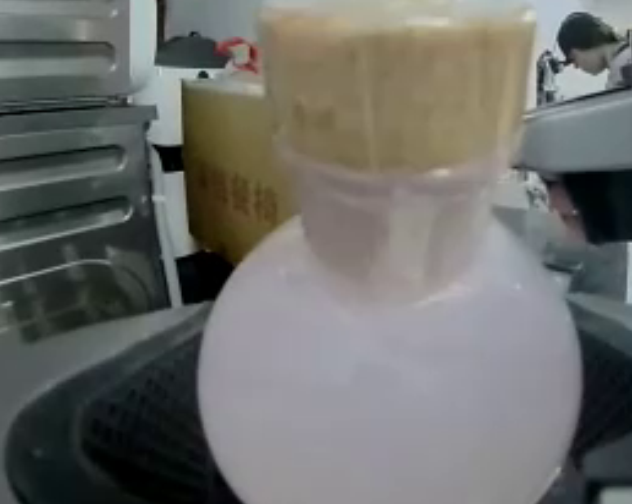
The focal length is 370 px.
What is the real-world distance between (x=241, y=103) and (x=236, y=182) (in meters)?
0.182

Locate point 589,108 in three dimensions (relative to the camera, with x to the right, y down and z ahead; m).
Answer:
(0.108, -0.051, 0.113)

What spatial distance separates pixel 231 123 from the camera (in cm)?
79.1

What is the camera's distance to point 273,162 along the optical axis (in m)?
0.738

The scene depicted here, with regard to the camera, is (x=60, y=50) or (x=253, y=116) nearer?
(x=60, y=50)

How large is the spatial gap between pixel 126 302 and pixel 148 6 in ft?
1.902

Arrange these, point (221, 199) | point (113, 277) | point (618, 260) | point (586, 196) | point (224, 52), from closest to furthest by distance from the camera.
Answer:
point (586, 196) → point (618, 260) → point (113, 277) → point (224, 52) → point (221, 199)

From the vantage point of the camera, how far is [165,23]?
79.64 inches

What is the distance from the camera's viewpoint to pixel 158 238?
0.755 meters

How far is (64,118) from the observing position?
1.816 ft

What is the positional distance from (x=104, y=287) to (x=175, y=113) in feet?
2.619

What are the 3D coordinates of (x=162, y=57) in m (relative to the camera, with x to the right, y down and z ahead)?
(-0.583, -0.661, 1.190)

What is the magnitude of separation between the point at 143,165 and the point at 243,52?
1.190 feet

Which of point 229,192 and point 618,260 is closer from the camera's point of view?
point 618,260

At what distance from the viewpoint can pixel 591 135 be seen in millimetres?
118

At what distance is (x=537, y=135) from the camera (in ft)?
0.413

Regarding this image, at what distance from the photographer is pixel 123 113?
0.618 meters
